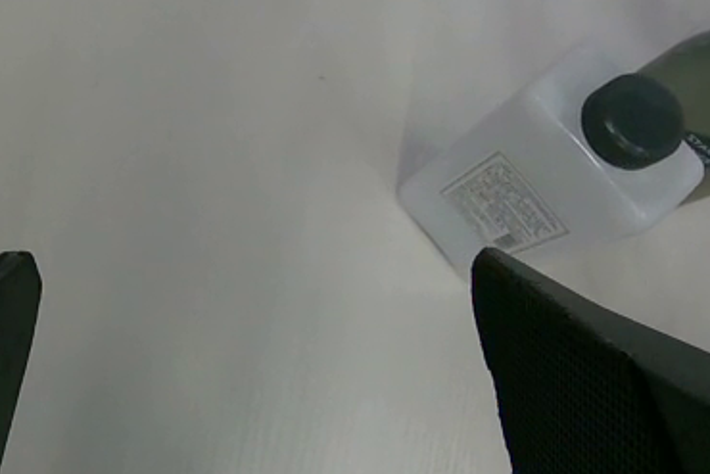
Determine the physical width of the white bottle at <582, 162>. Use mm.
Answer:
~68 mm.
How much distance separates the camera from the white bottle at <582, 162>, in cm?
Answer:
~29.0 cm.
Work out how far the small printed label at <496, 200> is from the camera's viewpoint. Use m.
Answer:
~0.352 m.
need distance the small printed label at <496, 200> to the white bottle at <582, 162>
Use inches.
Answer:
~2.6 in.
